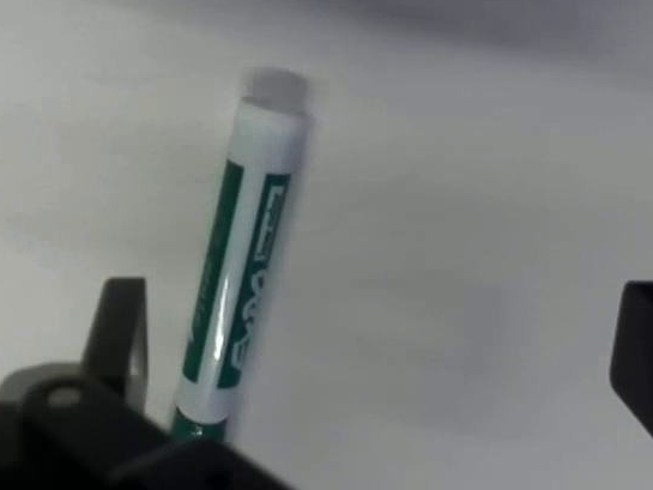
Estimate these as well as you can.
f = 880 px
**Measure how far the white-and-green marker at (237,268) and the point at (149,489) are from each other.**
0.153 meters

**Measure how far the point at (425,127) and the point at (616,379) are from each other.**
0.107 meters

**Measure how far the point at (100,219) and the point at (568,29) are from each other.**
0.144 meters

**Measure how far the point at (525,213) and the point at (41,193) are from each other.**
0.143 meters

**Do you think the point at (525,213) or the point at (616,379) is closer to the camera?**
the point at (616,379)

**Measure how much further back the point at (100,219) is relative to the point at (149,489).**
0.156 meters

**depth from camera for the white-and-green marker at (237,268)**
0.242 meters

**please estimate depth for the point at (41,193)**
0.240 meters

